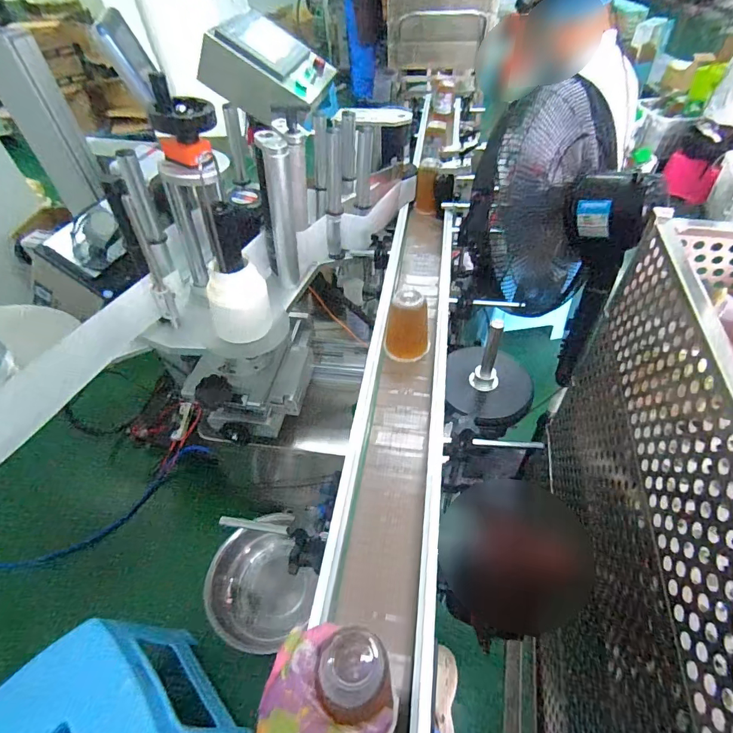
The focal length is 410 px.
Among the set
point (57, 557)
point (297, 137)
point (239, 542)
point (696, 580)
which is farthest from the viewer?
point (57, 557)

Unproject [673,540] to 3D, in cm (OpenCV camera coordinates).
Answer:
(28.6, 16.2, 37.7)

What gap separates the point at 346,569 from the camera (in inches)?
20.89

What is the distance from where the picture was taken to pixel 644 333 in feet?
1.64

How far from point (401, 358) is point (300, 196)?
14.38 inches

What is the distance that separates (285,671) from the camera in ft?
1.21

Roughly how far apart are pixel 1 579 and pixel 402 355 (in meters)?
1.68

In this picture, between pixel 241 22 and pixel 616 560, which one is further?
pixel 241 22

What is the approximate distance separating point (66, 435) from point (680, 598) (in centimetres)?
186.5

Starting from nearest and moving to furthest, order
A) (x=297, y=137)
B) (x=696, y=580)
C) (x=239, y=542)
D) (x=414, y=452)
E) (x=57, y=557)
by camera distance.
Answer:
(x=696, y=580) → (x=414, y=452) → (x=297, y=137) → (x=239, y=542) → (x=57, y=557)

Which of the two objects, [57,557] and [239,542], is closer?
[239,542]

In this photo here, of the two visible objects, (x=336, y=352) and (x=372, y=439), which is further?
(x=336, y=352)

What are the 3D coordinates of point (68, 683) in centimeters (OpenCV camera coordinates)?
(-59.6, 63.4, 82.4)

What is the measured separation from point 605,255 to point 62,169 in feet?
4.29

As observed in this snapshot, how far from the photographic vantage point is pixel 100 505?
1683mm

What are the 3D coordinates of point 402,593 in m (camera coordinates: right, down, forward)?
(0.046, 0.290, 0.522)

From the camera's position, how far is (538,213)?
82.9 cm

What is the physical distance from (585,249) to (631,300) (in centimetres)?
31.3

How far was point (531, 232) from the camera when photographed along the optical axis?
2.789 feet

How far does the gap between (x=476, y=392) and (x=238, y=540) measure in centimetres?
107.3

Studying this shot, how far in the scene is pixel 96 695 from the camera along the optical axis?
830mm

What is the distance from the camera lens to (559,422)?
826 millimetres

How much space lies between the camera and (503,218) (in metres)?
0.86
